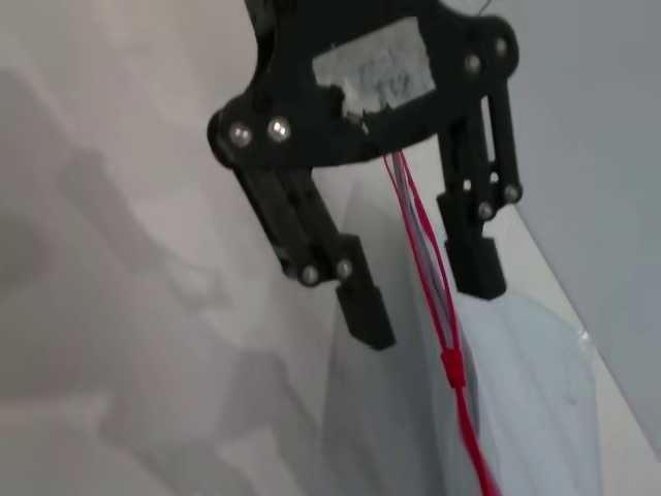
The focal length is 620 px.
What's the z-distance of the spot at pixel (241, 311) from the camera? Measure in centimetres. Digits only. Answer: 29.3
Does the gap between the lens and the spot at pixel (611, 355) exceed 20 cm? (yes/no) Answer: yes
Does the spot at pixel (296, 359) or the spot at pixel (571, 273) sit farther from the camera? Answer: spot at pixel (571, 273)
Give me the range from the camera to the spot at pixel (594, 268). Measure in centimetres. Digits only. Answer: 46.2
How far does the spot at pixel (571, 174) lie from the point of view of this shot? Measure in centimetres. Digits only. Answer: 47.5
